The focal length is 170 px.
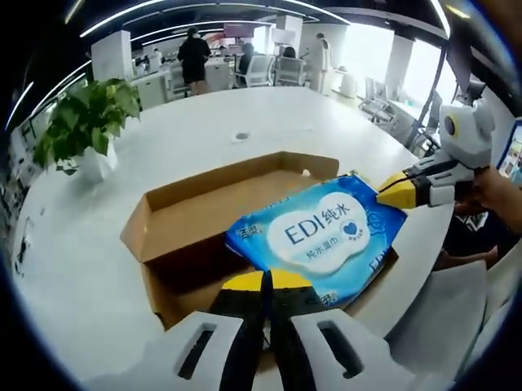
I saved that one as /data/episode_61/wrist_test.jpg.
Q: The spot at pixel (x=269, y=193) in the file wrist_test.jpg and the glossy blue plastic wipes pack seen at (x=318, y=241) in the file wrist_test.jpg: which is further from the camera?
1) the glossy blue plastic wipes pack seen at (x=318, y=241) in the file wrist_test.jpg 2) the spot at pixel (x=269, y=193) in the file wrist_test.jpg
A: 2) the spot at pixel (x=269, y=193) in the file wrist_test.jpg
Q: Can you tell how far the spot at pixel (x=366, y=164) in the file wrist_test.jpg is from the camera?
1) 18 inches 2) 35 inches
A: 1) 18 inches
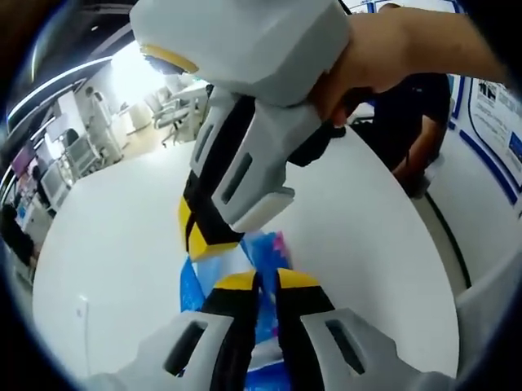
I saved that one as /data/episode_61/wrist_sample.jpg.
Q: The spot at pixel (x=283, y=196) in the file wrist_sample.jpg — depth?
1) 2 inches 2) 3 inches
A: 2) 3 inches
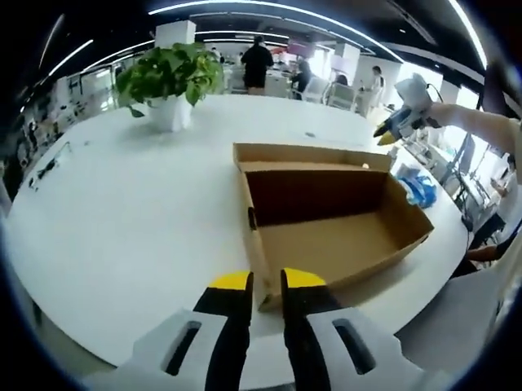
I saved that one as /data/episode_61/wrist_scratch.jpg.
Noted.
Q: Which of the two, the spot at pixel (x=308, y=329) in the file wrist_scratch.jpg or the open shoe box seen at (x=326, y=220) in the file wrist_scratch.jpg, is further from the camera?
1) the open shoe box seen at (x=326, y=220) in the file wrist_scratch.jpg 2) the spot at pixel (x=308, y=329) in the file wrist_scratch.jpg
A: 1) the open shoe box seen at (x=326, y=220) in the file wrist_scratch.jpg
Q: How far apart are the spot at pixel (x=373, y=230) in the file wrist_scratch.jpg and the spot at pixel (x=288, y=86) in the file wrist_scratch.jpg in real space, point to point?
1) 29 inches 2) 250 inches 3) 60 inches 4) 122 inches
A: 4) 122 inches
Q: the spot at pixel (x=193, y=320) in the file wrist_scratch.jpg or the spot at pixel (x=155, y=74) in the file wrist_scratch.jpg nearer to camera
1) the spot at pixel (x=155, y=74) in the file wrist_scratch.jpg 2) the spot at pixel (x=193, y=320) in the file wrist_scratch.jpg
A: 2) the spot at pixel (x=193, y=320) in the file wrist_scratch.jpg
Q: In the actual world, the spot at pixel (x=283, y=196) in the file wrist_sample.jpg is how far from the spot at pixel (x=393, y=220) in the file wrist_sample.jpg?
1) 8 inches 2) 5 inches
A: 1) 8 inches
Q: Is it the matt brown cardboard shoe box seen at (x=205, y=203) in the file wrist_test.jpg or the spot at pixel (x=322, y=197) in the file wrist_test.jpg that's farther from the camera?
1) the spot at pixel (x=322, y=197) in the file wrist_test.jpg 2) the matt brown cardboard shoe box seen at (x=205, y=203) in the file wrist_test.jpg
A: 2) the matt brown cardboard shoe box seen at (x=205, y=203) in the file wrist_test.jpg
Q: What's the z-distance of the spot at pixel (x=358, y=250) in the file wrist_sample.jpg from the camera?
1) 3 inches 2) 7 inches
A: 2) 7 inches
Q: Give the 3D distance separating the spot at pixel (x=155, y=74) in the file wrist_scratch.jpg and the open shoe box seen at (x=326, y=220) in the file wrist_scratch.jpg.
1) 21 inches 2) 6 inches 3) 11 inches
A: 1) 21 inches
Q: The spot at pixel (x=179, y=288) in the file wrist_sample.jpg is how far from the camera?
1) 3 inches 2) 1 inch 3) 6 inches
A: 3) 6 inches
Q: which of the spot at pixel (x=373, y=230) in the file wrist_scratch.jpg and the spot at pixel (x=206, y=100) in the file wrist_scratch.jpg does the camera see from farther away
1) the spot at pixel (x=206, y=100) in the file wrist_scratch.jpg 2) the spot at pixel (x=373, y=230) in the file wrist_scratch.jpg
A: 1) the spot at pixel (x=206, y=100) in the file wrist_scratch.jpg
